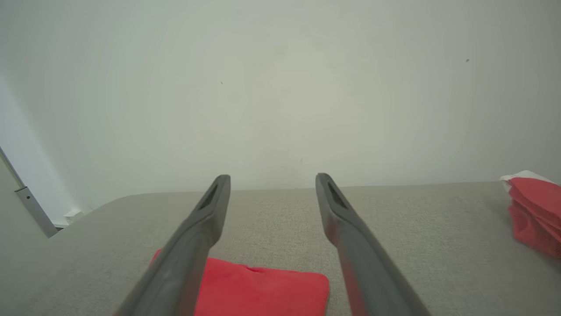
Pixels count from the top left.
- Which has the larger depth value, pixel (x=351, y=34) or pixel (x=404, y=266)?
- For pixel (x=351, y=34) versus pixel (x=404, y=266), the deeper object is pixel (x=351, y=34).
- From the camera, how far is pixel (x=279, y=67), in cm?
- From the lens, pixel (x=279, y=67) is about 53.2 cm away.
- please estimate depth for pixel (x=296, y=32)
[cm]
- Relative to the camera, pixel (x=296, y=32) sits at a depth of 49.1 cm.
